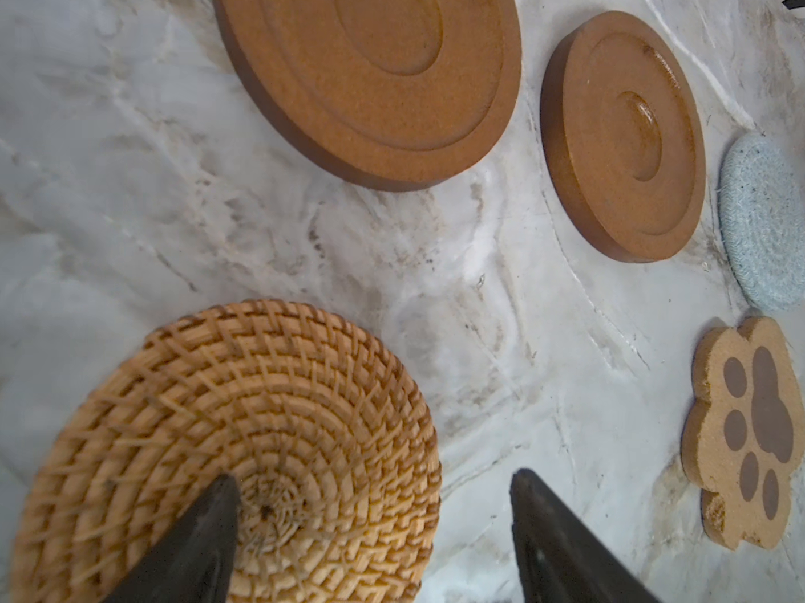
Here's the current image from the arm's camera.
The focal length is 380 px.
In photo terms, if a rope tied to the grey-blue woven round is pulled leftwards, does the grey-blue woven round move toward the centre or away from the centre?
Toward the centre.
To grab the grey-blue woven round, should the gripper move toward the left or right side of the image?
Right.
